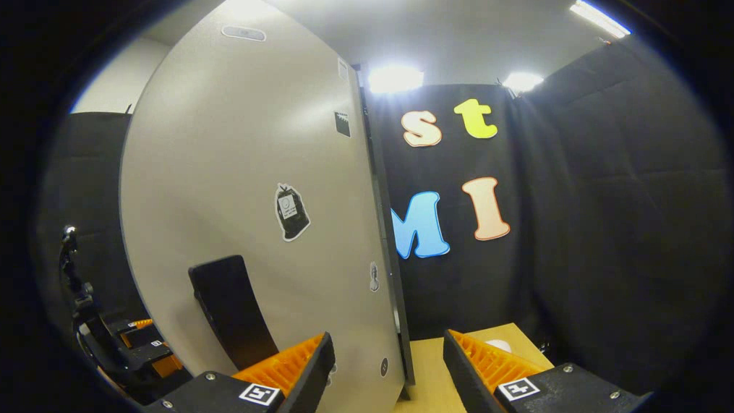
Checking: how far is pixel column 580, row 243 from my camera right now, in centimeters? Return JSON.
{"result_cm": 58.2}
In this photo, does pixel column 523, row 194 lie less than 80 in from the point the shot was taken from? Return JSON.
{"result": true}
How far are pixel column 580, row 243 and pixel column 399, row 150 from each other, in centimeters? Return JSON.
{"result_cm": 91.7}
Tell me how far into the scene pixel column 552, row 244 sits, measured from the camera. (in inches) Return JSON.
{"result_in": 28.5}
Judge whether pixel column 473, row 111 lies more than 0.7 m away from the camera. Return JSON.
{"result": true}
